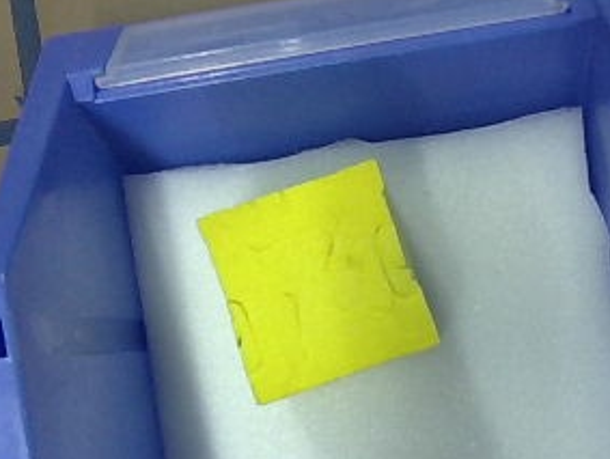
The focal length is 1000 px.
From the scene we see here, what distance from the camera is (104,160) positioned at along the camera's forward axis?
35.8 cm

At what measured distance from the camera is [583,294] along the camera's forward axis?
347mm

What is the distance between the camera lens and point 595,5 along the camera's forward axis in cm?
32.5

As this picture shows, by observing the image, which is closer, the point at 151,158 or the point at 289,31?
the point at 289,31

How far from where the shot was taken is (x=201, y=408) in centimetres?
36.0

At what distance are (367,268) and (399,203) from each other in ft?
0.221

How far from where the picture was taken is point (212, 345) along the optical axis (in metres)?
0.362

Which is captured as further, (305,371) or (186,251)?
(186,251)

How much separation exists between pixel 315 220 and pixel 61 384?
0.087m

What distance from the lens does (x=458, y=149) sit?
361 millimetres

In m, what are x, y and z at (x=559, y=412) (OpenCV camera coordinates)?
(0.090, 0.065, 0.344)

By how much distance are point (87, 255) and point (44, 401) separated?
0.064m

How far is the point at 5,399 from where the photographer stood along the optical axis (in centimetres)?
26.3

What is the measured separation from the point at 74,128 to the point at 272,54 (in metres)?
0.068

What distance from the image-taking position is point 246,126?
0.357m

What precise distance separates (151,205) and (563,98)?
0.500 ft

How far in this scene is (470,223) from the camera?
14.03 inches

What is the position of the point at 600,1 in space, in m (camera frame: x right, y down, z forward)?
(0.095, -0.073, 0.322)

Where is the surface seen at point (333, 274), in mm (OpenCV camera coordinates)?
(8, 14, 300)

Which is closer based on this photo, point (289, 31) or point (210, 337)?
point (289, 31)

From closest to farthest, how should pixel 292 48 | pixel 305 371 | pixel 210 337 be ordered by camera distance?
pixel 305 371, pixel 292 48, pixel 210 337

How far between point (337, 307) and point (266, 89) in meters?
0.086

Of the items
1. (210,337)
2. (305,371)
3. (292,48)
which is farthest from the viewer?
(210,337)
